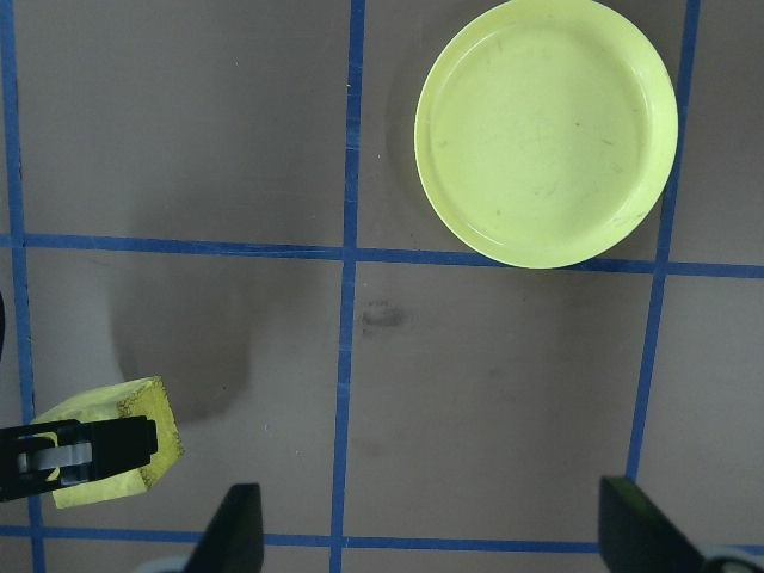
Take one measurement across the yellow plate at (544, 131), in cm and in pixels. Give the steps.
Physical span ≈ 18.4 cm
Opposite edges: (416, 133), (676, 133)
Apparent span = 676 − 416 = 260 px
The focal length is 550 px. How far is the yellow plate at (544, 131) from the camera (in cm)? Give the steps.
Depth = focal length × physical span ÷ apparent span = 550 × 18.4 ÷ 260 = 38.9 cm
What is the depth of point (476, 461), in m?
0.446
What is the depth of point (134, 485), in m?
0.326
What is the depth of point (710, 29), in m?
0.392
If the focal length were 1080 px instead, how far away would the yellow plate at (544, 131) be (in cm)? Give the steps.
Depth = focal length × physical span ÷ apparent span = 1080 × 18.4 ÷ 260 = 76.4 cm
